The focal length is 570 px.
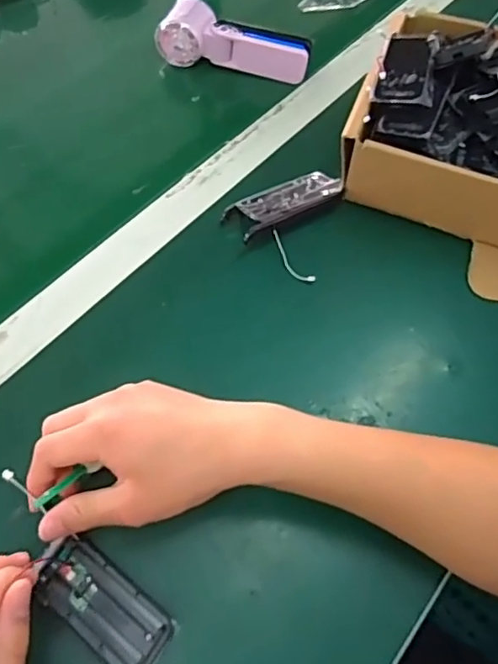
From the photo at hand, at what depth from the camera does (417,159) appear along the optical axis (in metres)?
0.447

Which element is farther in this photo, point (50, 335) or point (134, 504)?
point (50, 335)

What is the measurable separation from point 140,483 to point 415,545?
166mm

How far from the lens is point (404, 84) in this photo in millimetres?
464

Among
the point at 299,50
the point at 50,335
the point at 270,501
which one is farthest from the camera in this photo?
the point at 299,50

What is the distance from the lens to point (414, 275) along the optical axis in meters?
0.486

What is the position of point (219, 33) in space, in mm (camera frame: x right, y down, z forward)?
(-29, -318, 569)

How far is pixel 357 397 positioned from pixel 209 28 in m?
0.407

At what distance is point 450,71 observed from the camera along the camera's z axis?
48.2cm

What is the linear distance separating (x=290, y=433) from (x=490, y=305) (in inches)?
8.95

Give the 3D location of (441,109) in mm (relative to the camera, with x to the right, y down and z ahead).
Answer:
(158, -184, 469)

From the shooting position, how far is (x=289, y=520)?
38.2 centimetres

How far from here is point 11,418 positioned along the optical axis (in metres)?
0.417

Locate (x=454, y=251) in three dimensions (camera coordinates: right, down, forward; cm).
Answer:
(17.1, -7.0, 49.9)

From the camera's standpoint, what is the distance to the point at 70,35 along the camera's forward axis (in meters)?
0.793

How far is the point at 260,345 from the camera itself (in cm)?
45.6

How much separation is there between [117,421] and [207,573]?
10.9 centimetres

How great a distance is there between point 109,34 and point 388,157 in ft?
2.011

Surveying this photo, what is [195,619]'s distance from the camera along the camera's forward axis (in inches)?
14.12

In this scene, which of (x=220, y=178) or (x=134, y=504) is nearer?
(x=134, y=504)

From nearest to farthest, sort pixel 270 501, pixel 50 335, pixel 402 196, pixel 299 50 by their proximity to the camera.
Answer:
pixel 270 501, pixel 50 335, pixel 402 196, pixel 299 50

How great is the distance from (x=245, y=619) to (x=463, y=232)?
33.6cm

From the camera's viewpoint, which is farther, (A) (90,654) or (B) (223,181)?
(B) (223,181)
